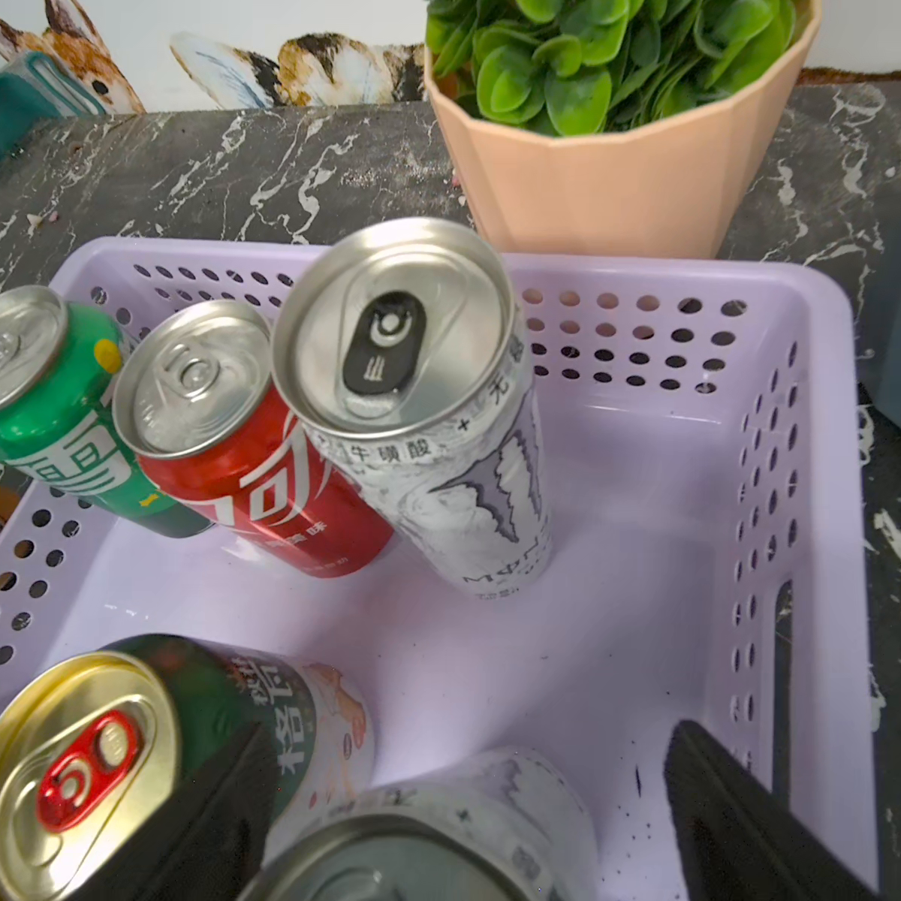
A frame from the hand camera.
If the image were wrongly displayed as its mirror image, which way would one look from the slim silver can at (400,348) to find the green-and-gold can at (120,721), left or right?
Right.
After rotating the image 180 degrees, does the green can at (30,361) appear to the left of the slim silver can at (400,348)?
No.
For a time-of-flight sensor at the lens, would the green can at (30,361) or the slim silver can at (400,348) return its echo earlier? Answer the slim silver can at (400,348) or the green can at (30,361).
The slim silver can.
If the wrist turned the camera away from the green-and-gold can at (120,721), would it be turning left or right?
Right.
